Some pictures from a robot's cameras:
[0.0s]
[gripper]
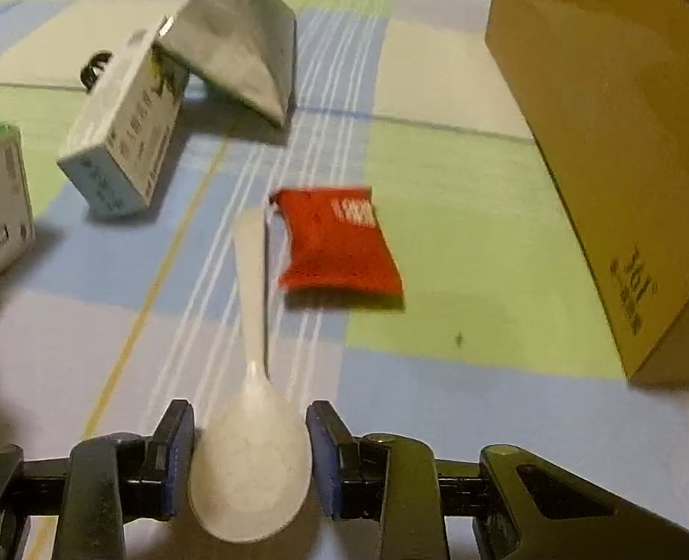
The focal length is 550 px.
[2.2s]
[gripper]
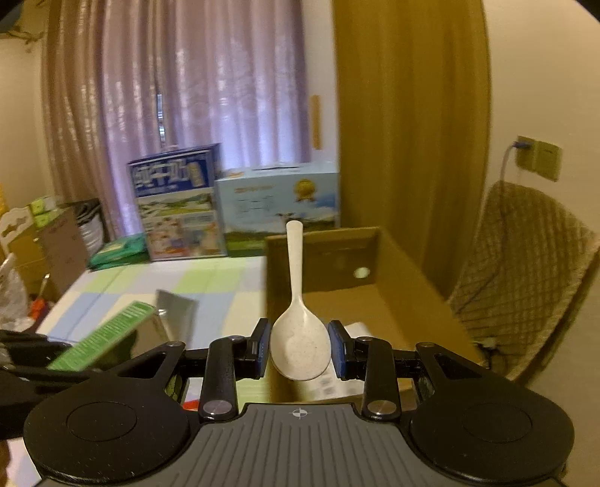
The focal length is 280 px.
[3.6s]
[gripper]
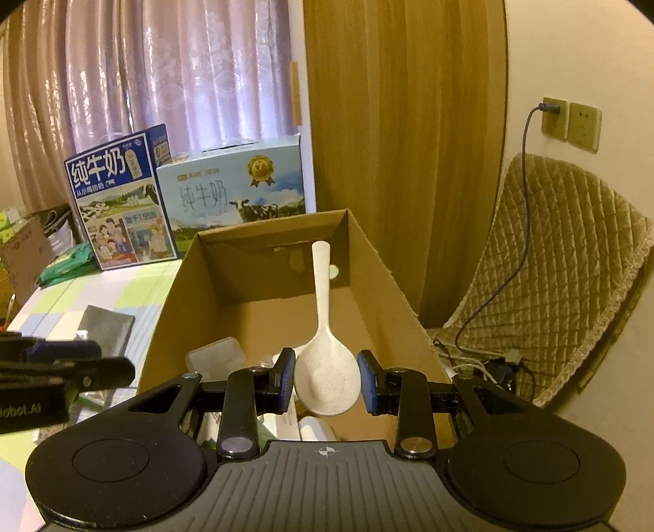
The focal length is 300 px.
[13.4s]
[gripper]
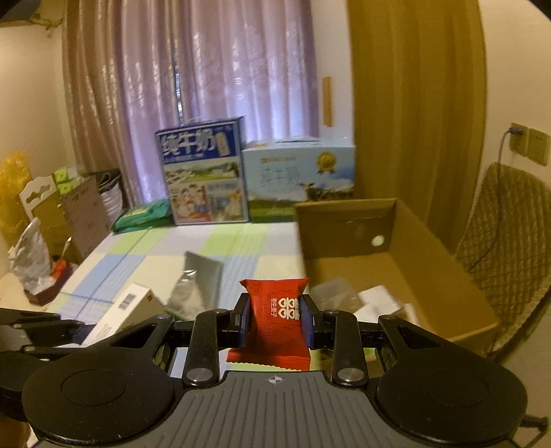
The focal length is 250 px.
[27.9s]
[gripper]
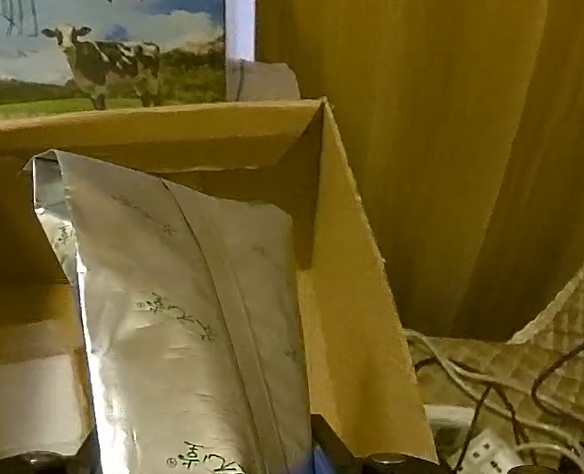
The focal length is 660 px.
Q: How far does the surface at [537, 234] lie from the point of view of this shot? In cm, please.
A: From where the picture was taken, the surface at [537, 234] is about 85.3 cm away.
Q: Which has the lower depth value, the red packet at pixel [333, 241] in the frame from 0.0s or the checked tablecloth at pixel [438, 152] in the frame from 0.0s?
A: Comparing the red packet at pixel [333, 241] in the frame from 0.0s with the checked tablecloth at pixel [438, 152] in the frame from 0.0s, the nearer to the camera is the red packet.
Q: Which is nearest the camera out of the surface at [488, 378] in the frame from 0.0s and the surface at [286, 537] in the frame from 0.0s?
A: Measured from the camera, the closer of the surface at [488, 378] in the frame from 0.0s and the surface at [286, 537] in the frame from 0.0s is the surface at [286, 537] in the frame from 0.0s.
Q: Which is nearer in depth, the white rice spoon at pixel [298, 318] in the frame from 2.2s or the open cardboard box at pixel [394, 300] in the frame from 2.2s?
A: Of the open cardboard box at pixel [394, 300] in the frame from 2.2s and the white rice spoon at pixel [298, 318] in the frame from 2.2s, the one nearer the lens is the white rice spoon.
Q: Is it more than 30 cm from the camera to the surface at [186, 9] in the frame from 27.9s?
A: yes
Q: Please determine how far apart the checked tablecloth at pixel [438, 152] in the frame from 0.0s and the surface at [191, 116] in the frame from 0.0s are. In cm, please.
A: The distance of the checked tablecloth at pixel [438, 152] in the frame from 0.0s from the surface at [191, 116] in the frame from 0.0s is about 14.2 cm.
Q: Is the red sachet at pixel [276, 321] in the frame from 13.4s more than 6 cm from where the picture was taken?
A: yes
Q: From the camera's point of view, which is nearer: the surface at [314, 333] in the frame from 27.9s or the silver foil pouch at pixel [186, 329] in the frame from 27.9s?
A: Weighing the surface at [314, 333] in the frame from 27.9s against the silver foil pouch at pixel [186, 329] in the frame from 27.9s for camera distance, the nearer is the silver foil pouch at pixel [186, 329] in the frame from 27.9s.
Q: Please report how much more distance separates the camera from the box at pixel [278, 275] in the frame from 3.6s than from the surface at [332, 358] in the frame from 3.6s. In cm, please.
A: Relative to the camera, the box at pixel [278, 275] in the frame from 3.6s is deeper than the surface at [332, 358] in the frame from 3.6s by 30.8 cm.
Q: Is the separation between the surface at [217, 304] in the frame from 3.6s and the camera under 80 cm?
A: yes
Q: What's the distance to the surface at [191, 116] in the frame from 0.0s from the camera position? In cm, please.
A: The picture puts the surface at [191, 116] in the frame from 0.0s at a depth of 30.6 cm.
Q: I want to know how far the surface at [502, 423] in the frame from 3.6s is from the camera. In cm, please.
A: In camera coordinates, the surface at [502, 423] in the frame from 3.6s has a depth of 5.9 cm.
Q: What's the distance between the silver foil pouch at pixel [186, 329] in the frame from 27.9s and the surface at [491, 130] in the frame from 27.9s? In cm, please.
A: Taking depth into account, the silver foil pouch at pixel [186, 329] in the frame from 27.9s and the surface at [491, 130] in the frame from 27.9s are 68.5 cm apart.
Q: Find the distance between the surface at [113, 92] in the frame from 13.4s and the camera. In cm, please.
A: The camera is separated from the surface at [113, 92] in the frame from 13.4s by 127.3 cm.
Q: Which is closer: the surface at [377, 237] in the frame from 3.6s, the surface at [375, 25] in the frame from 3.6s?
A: Comparing the surface at [377, 237] in the frame from 3.6s and the surface at [375, 25] in the frame from 3.6s, the smaller distance from the camera belongs to the surface at [375, 25] in the frame from 3.6s.
